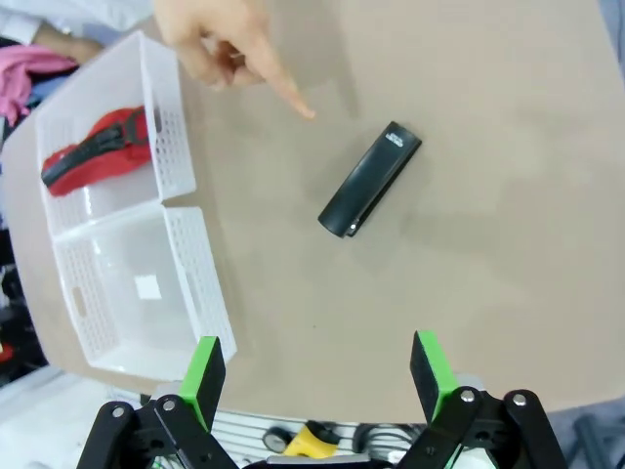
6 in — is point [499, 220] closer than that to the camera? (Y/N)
N
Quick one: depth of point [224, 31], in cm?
approx. 23.1 cm
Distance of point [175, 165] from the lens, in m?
approx. 0.383 m
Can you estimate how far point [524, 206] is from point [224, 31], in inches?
approx. 11.9 in
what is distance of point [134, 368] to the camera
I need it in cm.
approx. 44.9 cm
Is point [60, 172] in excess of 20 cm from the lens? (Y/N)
Y
